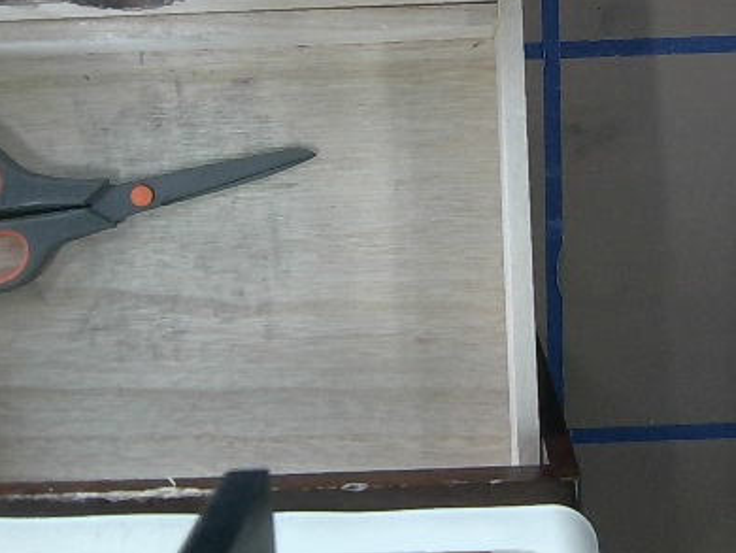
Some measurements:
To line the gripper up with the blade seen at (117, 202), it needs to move 17.5 cm to the left.
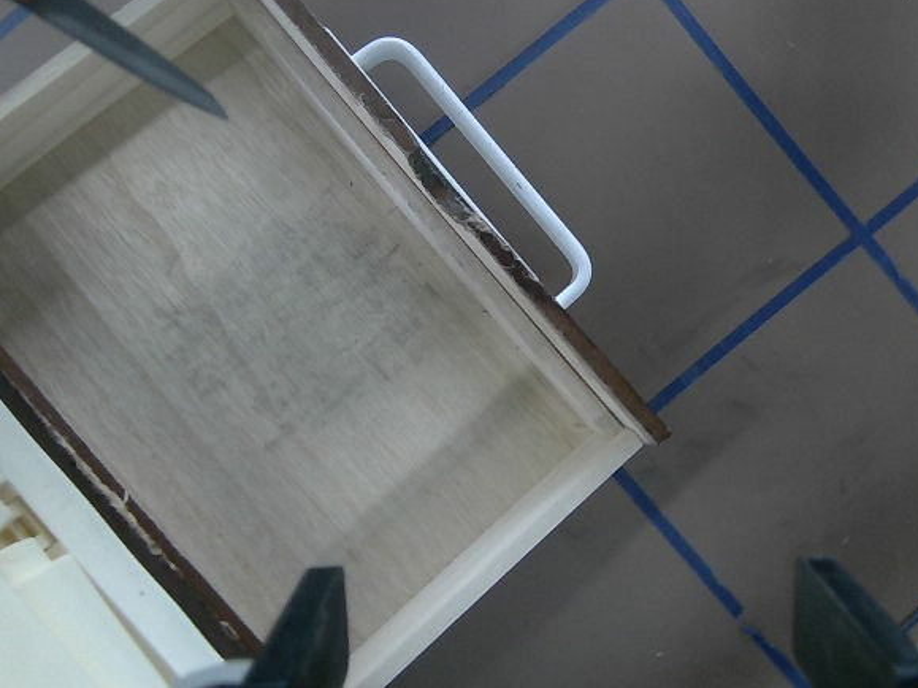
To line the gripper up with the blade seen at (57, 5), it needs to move 16.1 cm to the left.
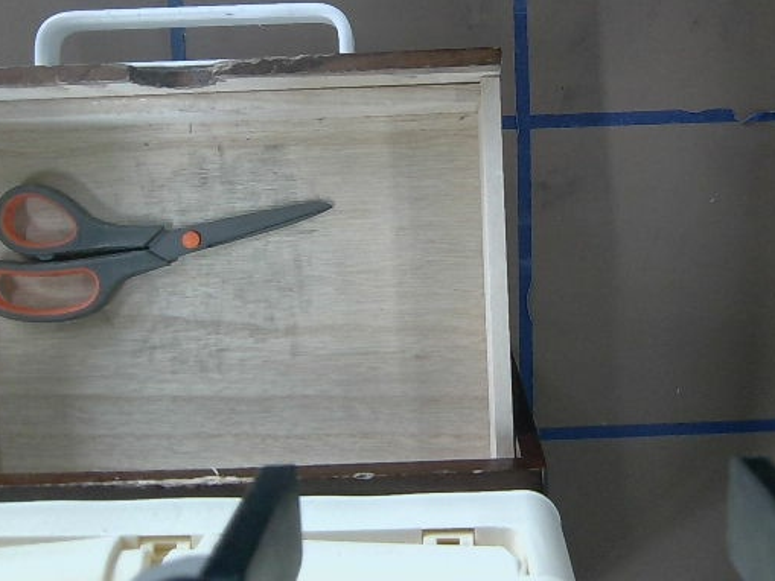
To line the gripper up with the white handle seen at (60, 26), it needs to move 22.4 cm to the left.
